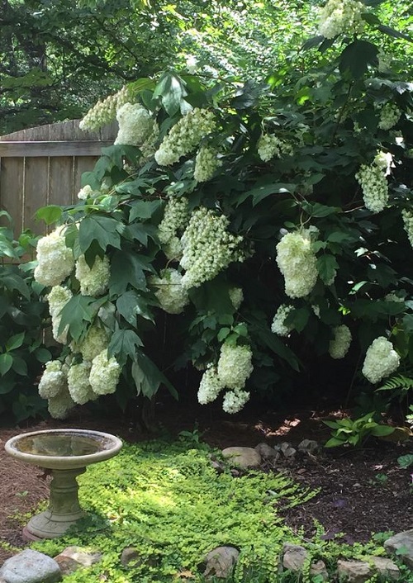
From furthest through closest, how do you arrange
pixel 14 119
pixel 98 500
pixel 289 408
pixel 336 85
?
pixel 14 119 → pixel 289 408 → pixel 336 85 → pixel 98 500

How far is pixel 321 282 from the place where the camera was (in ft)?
12.0

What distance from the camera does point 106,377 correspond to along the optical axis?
3.75 m

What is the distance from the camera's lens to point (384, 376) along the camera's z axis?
367 cm

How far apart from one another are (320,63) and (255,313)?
167cm

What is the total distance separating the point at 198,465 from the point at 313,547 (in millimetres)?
1022

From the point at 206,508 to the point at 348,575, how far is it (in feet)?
2.43

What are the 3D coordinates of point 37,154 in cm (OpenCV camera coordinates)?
(-131, -106, 547)

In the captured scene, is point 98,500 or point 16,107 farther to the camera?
point 16,107

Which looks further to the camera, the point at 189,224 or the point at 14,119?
the point at 14,119

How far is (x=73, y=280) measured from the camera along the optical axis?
4.13 m

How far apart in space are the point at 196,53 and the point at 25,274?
11.3 feet

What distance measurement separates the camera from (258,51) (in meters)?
6.97

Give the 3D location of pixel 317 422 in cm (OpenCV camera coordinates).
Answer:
(69, 81, 437)

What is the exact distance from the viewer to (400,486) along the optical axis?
3.31 metres

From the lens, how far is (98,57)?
9539 mm

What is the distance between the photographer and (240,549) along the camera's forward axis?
106 inches

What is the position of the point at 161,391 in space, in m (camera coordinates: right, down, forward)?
(-0.31, 0.70, 4.92)

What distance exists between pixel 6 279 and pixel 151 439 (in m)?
1.35

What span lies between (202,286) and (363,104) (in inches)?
52.3

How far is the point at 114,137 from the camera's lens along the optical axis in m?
5.16

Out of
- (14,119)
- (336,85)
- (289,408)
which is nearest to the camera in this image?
(336,85)

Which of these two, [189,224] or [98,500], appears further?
[189,224]
